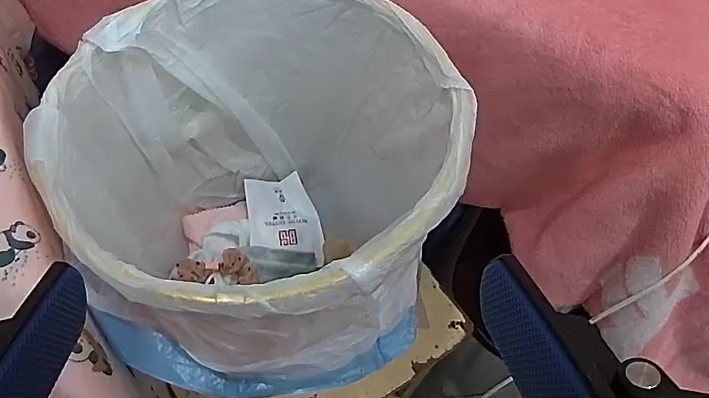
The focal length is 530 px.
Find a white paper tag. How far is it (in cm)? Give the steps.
Location: (284, 218)
Opposite edges: (248, 224), (317, 216)
Apparent size = √((317 − 248)² + (224 − 216)²) = 69 px
Actual size ≈ 6.3 cm
Distance from the camera = focal length × actual size / apparent size = 530 × 6.3 / 69 = 48.4 cm
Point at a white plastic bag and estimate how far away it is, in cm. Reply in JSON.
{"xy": [213, 84], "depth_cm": 40.6}
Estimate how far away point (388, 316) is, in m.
0.262
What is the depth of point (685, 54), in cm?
27.5
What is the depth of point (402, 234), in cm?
22.7
